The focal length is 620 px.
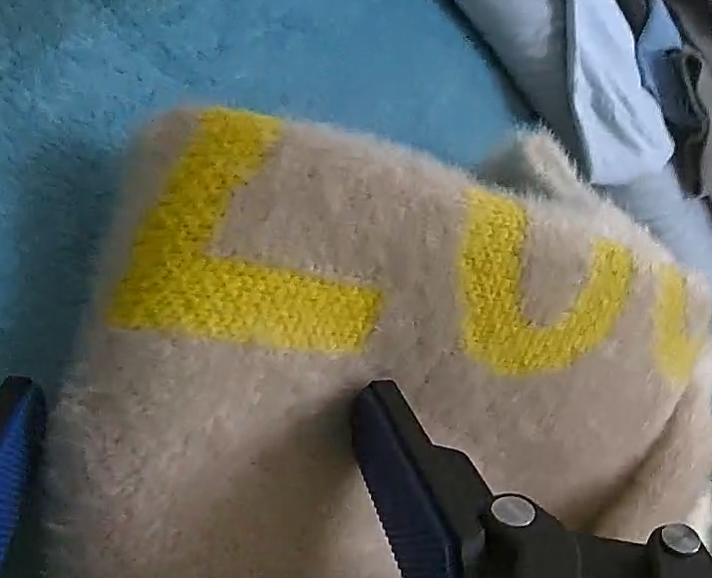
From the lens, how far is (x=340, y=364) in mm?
118

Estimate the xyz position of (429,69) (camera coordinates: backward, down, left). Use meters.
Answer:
(-0.247, -0.091, -0.034)

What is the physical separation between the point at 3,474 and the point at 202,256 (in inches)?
2.05

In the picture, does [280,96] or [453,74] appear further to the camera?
[453,74]

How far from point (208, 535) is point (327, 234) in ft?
0.202

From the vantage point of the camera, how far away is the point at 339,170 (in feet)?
0.379

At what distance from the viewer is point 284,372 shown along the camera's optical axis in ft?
0.372

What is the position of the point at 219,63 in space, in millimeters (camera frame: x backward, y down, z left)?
(-166, -66, 38)

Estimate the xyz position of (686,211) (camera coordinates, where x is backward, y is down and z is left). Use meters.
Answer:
(-0.371, -0.043, -0.229)

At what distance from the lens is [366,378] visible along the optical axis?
12.1cm

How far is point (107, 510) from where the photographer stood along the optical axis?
0.329 feet

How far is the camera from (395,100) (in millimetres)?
224

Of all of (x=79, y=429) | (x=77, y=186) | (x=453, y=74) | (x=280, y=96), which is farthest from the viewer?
(x=453, y=74)

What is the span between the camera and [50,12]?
13.0 cm

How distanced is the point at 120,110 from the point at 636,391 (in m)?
0.151

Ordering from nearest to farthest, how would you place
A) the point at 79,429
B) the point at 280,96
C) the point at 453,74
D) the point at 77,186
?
the point at 79,429
the point at 77,186
the point at 280,96
the point at 453,74

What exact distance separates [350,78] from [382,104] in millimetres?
16

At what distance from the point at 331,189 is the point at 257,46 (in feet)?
0.289

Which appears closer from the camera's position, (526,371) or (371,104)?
(526,371)

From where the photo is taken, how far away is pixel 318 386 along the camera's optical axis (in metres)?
0.116

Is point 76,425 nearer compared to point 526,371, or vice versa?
point 76,425

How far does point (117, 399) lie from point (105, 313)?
1.6 centimetres

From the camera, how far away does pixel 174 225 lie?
10.7cm
